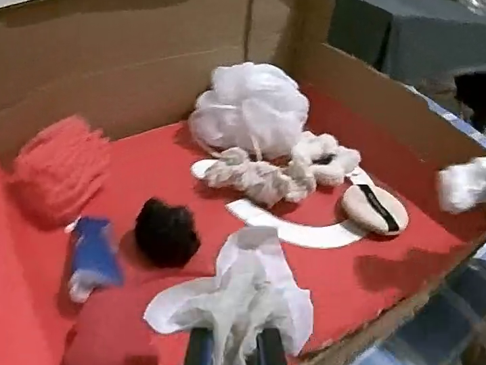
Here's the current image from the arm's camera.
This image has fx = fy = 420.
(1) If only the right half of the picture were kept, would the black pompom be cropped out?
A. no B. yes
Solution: B
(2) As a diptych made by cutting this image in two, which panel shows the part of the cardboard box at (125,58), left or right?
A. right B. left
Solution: B
